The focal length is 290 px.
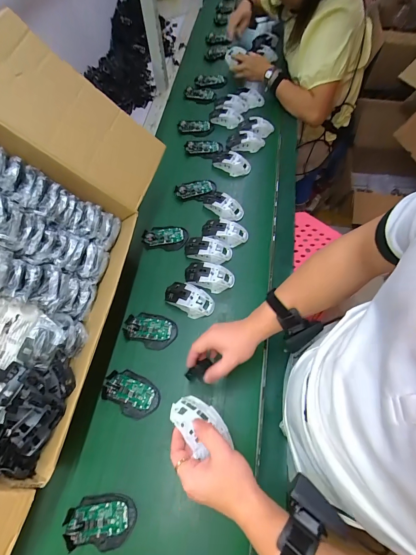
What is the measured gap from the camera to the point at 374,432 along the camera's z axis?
0.268 meters

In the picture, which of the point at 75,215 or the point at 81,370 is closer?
the point at 81,370

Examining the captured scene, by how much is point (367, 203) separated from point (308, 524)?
1.625 metres

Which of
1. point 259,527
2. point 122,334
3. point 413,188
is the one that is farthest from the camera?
point 413,188

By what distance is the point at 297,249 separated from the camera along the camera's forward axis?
104.0 cm

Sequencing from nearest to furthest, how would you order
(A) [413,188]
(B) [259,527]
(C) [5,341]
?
(B) [259,527]
(C) [5,341]
(A) [413,188]

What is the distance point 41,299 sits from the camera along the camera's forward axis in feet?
1.669

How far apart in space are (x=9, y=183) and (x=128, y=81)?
29.67 inches

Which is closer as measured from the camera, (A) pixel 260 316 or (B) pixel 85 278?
(A) pixel 260 316

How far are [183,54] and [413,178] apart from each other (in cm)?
139.4

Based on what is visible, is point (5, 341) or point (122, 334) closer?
point (5, 341)

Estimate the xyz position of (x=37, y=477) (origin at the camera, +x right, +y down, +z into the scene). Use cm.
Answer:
(-24.2, 28.5, 41.6)

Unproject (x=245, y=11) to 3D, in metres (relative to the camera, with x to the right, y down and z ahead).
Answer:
(0.124, -0.888, 0.974)

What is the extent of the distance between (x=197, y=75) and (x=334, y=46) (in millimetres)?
456

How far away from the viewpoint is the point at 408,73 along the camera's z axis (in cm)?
124.7

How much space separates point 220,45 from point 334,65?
510mm

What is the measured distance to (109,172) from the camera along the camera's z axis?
70.3cm

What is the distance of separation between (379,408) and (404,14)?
72.69 inches

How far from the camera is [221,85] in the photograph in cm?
102.0

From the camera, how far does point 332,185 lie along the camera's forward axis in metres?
1.484

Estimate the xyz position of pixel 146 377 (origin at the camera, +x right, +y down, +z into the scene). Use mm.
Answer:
(-128, 208, 605)

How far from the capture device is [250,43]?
1097 mm

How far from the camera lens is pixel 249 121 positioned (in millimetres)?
892
